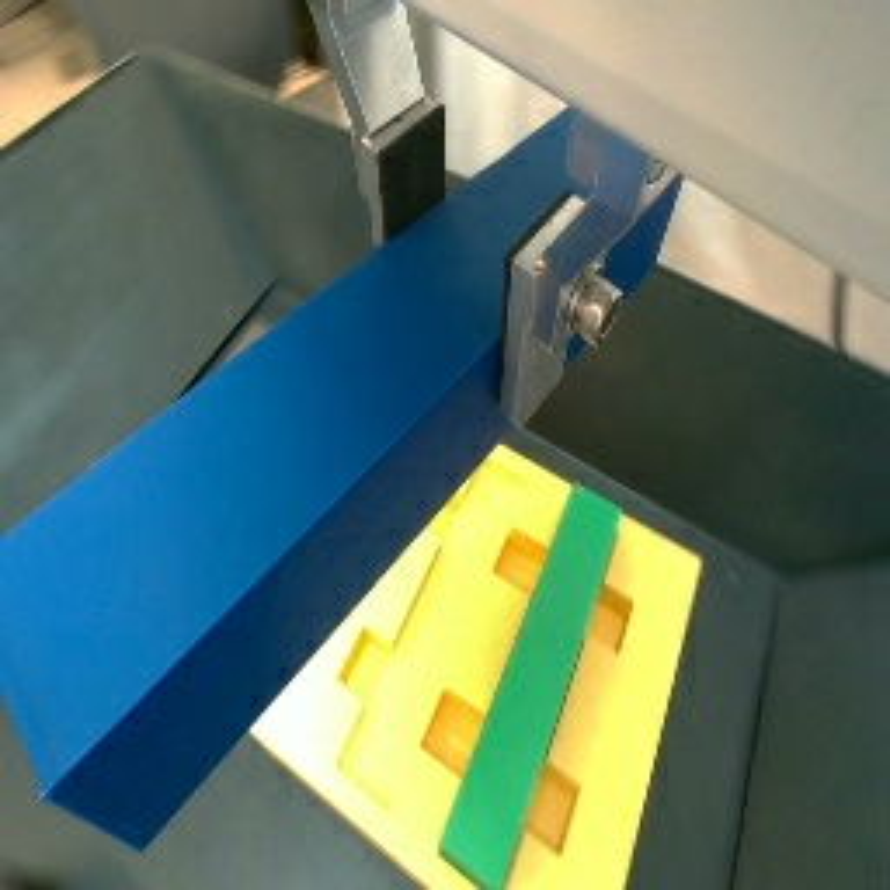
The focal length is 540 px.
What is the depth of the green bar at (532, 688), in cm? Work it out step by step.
Real span ≈ 3.6 cm
Edges: (503, 678), (562, 698)
Apparent span = √((562 − 503)² + (698 − 678)²) = 62 px
Distance = focal length × real span ÷ apparent span = 540 × 3.6 ÷ 62 = 31.4 cm
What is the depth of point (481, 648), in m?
0.367
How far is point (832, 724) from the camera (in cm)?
35.2
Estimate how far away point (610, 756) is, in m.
0.334
